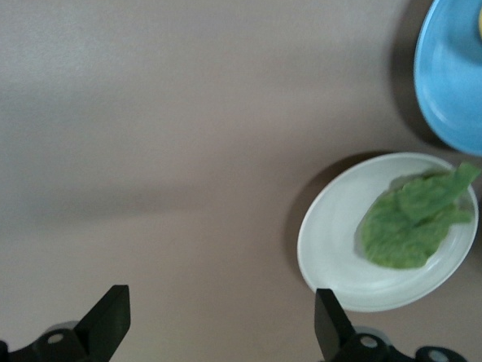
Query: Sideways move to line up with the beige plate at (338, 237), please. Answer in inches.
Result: right: 4.7
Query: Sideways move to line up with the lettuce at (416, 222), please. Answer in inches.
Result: right: 8.0
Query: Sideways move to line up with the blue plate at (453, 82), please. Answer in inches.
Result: right: 8.3
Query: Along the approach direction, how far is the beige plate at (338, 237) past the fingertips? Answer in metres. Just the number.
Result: 0.196
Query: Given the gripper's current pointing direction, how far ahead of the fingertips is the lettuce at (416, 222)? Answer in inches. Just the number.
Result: 7.2
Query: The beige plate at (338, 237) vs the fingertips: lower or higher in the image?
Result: higher
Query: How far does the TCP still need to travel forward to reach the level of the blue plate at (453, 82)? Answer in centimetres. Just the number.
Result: 14.8
